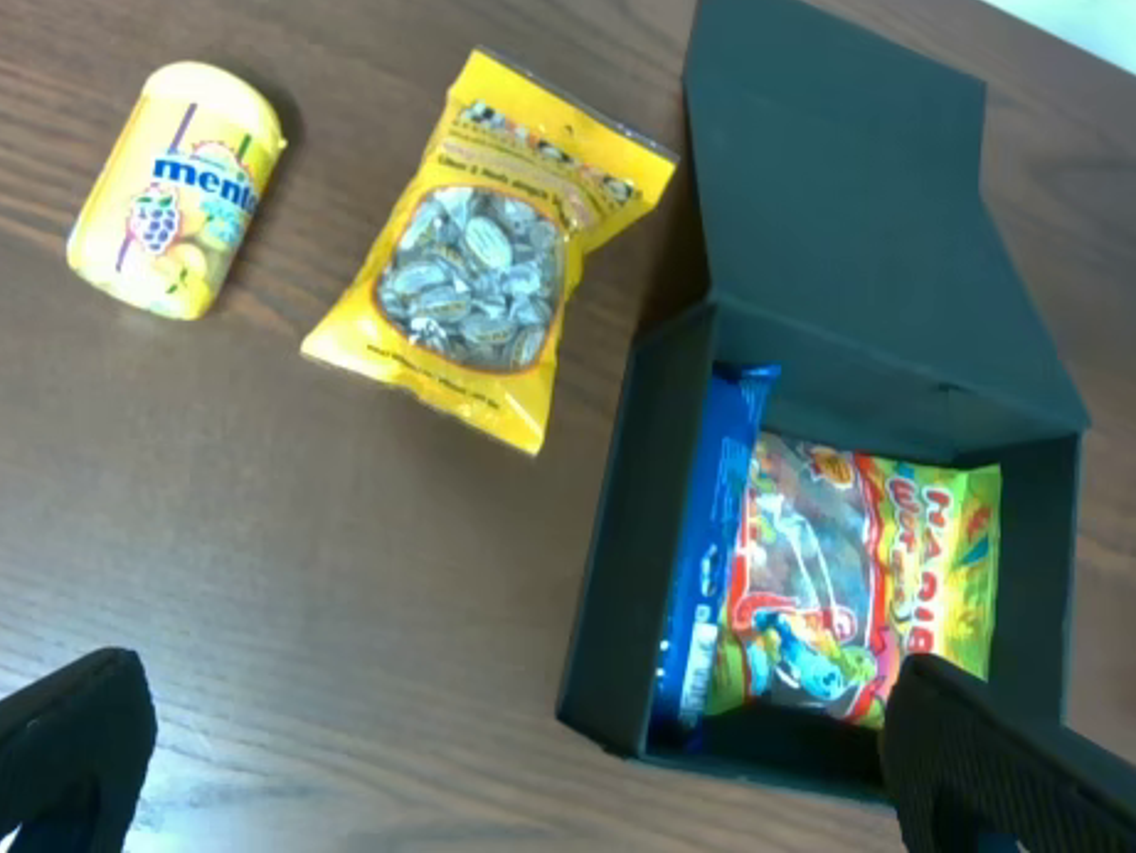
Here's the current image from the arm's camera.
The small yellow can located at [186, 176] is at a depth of 30 cm.
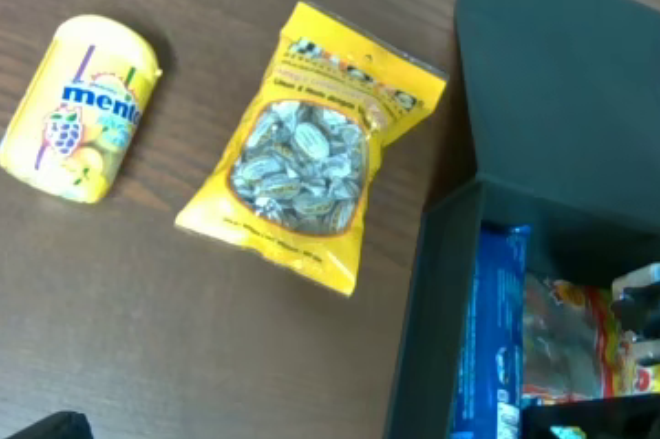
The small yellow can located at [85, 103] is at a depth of 30 cm.
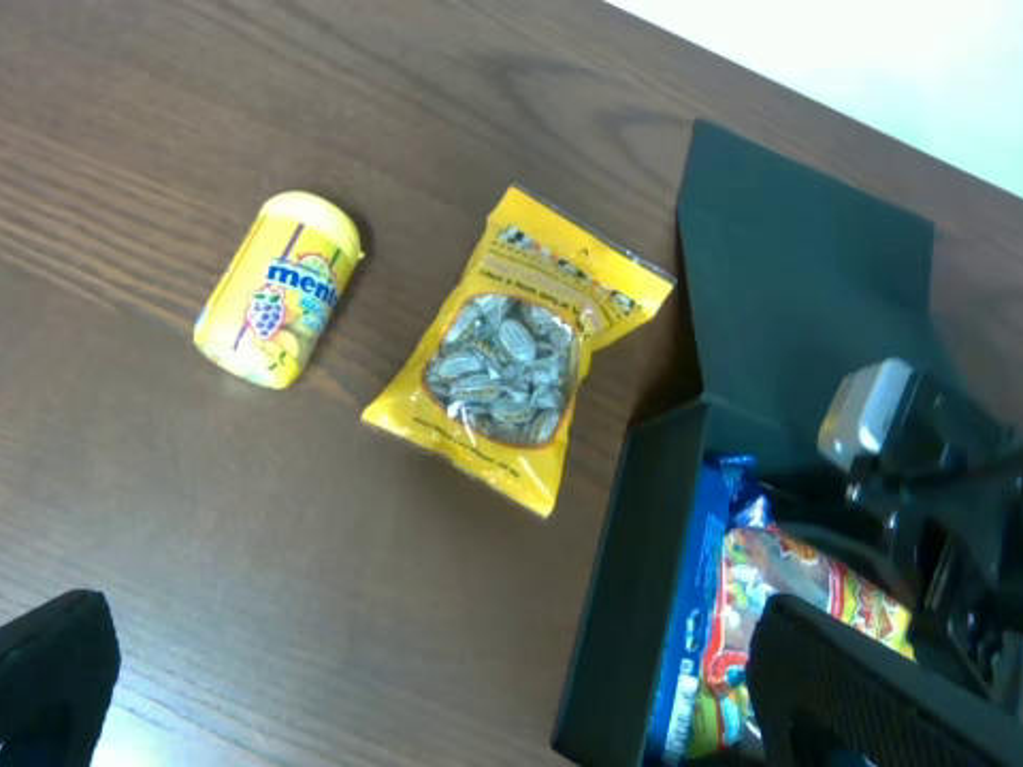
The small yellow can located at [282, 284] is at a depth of 33 cm.
